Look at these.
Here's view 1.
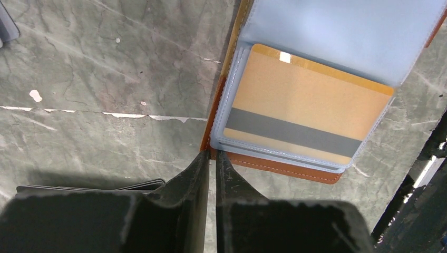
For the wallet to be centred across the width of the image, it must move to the left.
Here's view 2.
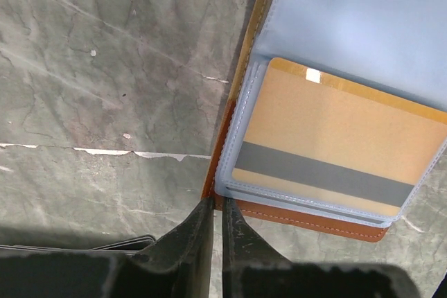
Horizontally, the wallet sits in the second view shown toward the right.
